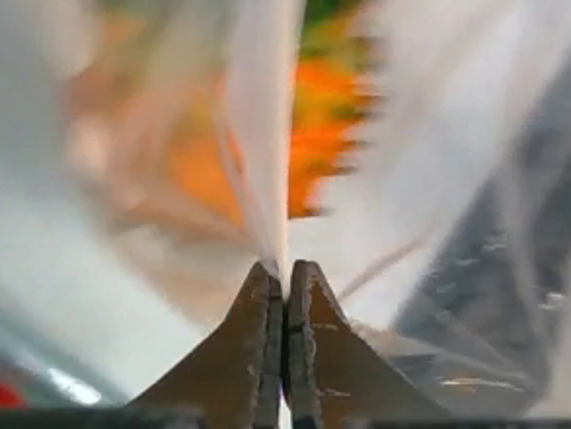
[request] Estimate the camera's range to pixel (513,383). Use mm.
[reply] 485
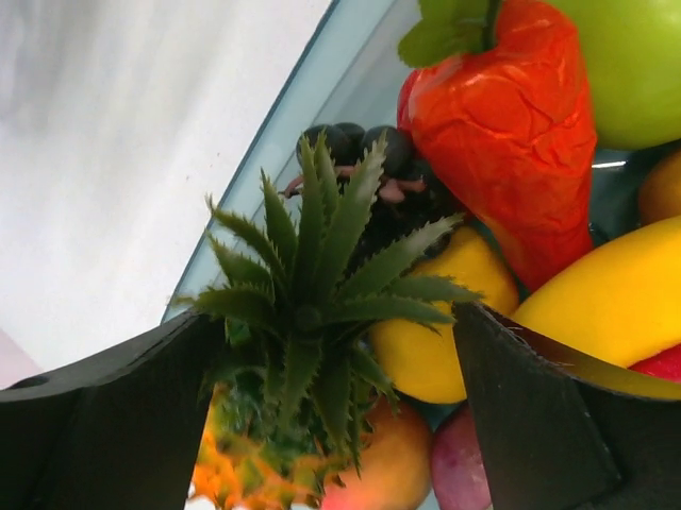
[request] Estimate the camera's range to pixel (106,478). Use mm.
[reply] 75
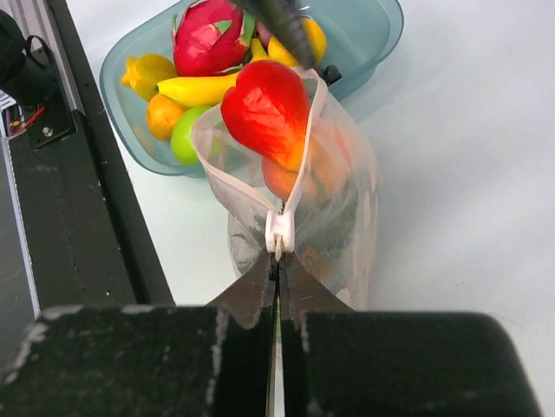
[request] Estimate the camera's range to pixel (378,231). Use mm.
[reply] 391
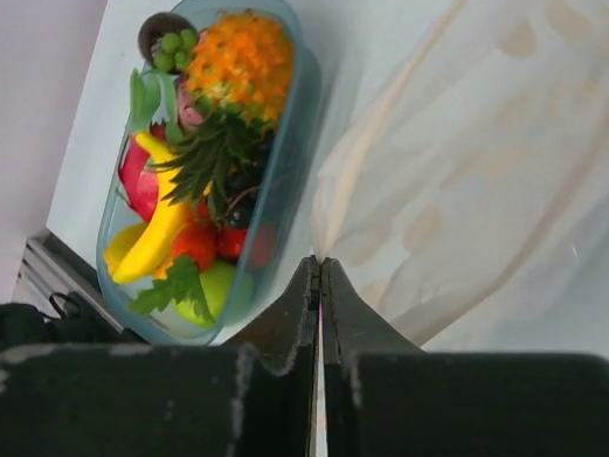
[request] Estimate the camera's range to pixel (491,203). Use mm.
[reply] 346
